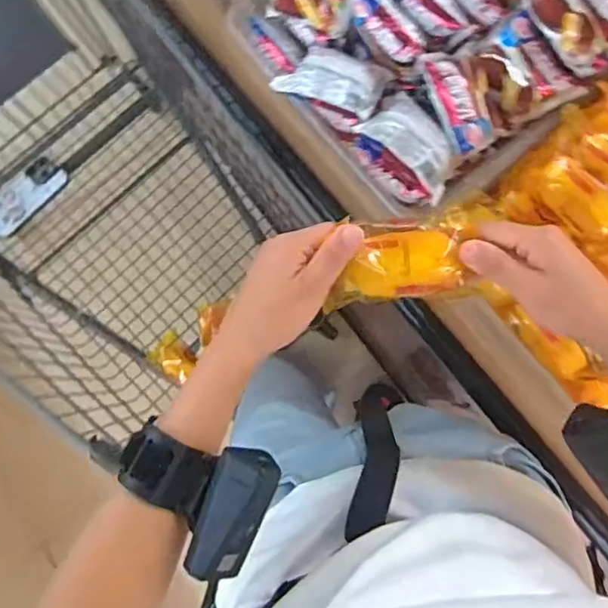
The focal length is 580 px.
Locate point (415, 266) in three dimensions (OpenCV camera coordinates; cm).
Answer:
(7.3, -2.7, 37.5)

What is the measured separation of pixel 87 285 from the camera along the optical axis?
96.5 centimetres

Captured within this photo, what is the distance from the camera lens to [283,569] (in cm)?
43.6

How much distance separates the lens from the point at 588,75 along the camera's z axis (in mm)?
530

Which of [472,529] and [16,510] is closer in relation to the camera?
[472,529]

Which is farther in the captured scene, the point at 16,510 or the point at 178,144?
the point at 16,510

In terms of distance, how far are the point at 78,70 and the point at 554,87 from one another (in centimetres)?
75.5

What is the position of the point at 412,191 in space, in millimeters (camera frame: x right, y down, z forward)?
(105, -111, 548)

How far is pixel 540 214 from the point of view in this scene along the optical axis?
52.1 centimetres

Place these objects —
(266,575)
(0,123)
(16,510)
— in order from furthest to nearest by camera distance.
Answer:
(16,510) → (0,123) → (266,575)

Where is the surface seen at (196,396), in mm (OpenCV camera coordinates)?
(-65, 53, 371)

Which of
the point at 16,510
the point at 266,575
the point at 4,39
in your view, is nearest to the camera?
the point at 266,575

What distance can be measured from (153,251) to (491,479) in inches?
26.53

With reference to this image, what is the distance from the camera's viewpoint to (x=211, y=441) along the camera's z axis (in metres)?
0.37

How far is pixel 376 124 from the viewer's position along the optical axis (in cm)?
51.3

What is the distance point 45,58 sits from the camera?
0.87 metres

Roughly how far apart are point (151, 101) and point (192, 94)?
0.09 meters

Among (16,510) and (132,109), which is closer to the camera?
(132,109)

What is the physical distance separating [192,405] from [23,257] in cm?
74.6

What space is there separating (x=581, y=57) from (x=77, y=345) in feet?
2.58

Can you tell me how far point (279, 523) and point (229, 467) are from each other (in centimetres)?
13.1

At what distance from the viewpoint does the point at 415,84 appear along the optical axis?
545 mm

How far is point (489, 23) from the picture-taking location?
1.720ft
